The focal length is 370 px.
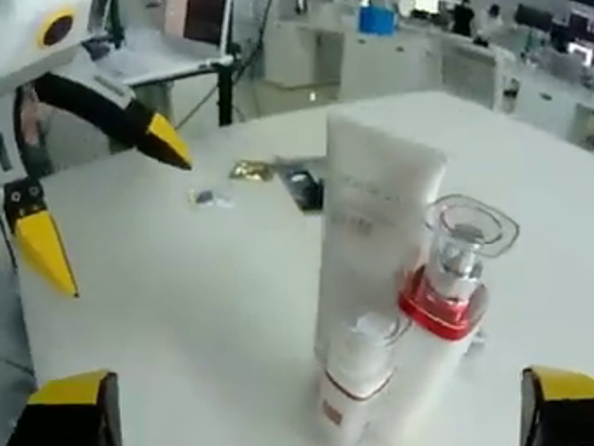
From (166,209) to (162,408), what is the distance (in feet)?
0.88

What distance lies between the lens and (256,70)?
3.80 meters

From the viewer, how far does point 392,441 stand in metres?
0.21

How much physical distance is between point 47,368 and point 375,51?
9.277 feet

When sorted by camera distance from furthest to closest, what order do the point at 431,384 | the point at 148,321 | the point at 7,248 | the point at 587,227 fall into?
the point at 587,227 > the point at 7,248 > the point at 148,321 > the point at 431,384

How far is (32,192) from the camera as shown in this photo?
167mm

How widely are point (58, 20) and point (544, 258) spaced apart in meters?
0.52

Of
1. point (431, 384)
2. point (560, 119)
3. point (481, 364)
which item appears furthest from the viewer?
point (560, 119)

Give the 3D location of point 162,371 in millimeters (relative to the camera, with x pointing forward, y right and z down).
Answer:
(251, -102, 112)

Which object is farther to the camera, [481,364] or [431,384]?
[481,364]

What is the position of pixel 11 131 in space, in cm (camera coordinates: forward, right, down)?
(16.1, -16.5, -5.1)

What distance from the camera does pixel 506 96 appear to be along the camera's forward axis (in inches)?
76.72

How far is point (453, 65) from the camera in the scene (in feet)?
6.14

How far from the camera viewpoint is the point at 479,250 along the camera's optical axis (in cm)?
12.8

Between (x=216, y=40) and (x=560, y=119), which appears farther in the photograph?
(x=560, y=119)

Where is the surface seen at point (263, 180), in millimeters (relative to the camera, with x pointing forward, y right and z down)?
(509, -46, -59)

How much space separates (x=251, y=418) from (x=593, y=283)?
1.345 ft

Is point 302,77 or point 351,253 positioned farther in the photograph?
point 302,77

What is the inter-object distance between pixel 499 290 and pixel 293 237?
228 mm

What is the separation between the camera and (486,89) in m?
1.72

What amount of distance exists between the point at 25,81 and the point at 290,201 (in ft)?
1.12

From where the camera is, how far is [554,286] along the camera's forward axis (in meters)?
0.34

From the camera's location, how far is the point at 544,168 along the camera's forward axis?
634 mm
